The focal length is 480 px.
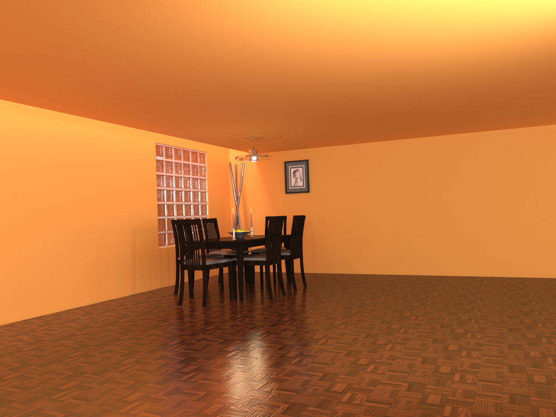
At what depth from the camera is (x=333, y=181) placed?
21.3ft

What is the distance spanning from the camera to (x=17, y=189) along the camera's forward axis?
13.3 feet

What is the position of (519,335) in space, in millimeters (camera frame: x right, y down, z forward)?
(1514, 797, 3013)

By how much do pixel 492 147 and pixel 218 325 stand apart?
394 cm

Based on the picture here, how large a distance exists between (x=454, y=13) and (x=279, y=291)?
3478 millimetres

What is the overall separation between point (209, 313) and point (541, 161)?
4.06 metres

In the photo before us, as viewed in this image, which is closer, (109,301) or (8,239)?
(8,239)

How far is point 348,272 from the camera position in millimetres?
6398

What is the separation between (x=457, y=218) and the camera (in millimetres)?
5819

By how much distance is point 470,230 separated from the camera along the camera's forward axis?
575 centimetres

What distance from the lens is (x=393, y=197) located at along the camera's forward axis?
614cm

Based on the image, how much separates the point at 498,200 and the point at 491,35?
11.5 ft

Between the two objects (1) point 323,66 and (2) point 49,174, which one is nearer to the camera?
(1) point 323,66

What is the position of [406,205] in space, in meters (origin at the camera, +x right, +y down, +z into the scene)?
(1.63, -0.04, 6.07)

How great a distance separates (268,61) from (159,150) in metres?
3.23

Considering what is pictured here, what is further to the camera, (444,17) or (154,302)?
(154,302)

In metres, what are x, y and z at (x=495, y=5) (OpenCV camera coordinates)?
(0.98, -0.91, 2.16)

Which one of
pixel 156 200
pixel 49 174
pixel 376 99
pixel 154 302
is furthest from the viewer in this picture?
pixel 156 200

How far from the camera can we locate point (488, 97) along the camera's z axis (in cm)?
395

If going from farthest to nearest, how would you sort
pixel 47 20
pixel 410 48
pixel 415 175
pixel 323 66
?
pixel 415 175 → pixel 323 66 → pixel 410 48 → pixel 47 20

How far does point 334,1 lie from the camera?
6.78 feet

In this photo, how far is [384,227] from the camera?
244 inches

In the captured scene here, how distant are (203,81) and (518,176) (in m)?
4.03
